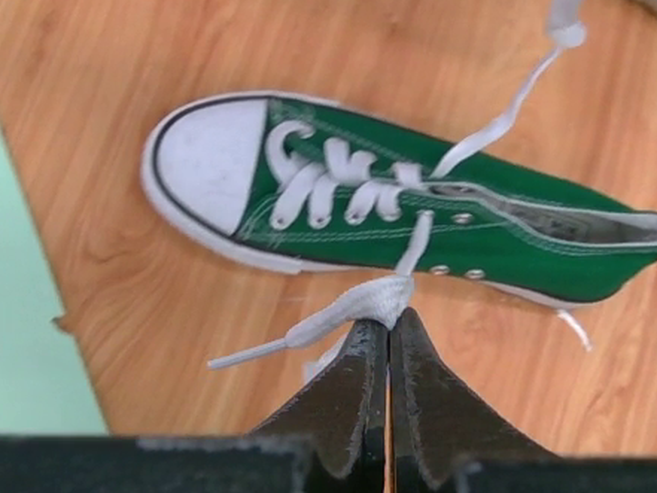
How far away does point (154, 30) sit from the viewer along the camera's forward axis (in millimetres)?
373

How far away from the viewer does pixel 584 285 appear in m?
0.31

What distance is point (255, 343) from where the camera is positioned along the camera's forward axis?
34.7 centimetres

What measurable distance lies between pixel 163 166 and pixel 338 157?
85mm

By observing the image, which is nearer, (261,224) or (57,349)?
(261,224)

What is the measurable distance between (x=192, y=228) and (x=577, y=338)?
0.22m

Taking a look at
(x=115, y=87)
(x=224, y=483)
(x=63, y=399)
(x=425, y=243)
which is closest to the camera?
(x=224, y=483)

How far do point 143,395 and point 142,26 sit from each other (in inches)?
8.01

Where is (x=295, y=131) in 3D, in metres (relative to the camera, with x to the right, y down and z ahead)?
(-0.015, -0.056, 0.316)

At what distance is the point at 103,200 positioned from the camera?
0.36m

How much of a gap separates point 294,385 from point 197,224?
0.10 metres

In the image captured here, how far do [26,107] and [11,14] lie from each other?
0.06 metres

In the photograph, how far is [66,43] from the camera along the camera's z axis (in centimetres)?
37.0

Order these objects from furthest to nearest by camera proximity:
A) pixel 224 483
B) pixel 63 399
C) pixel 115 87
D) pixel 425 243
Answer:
pixel 115 87, pixel 63 399, pixel 425 243, pixel 224 483

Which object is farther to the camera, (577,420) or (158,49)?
(158,49)

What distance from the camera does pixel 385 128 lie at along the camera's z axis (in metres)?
0.34

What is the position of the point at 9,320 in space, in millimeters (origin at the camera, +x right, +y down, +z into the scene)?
(-160, 38, 344)

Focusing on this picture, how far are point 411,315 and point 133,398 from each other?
24.1 cm

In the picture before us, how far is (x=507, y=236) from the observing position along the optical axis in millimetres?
304

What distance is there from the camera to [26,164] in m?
0.36

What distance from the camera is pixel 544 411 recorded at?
0.34 m

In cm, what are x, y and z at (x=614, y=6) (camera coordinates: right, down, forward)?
(17.9, -15.1, 38.5)

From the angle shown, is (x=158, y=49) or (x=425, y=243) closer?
(x=425, y=243)
